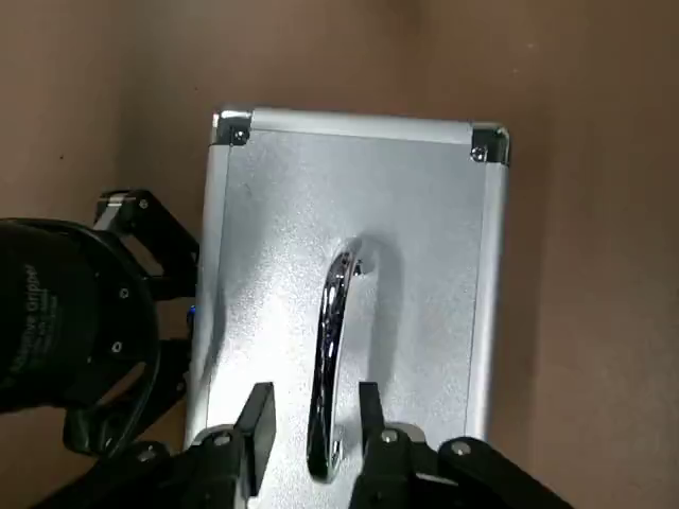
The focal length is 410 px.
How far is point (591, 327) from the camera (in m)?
0.357
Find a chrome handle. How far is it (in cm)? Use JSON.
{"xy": [334, 319], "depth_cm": 16.6}
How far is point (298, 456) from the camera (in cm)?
21.0
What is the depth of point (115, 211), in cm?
20.4
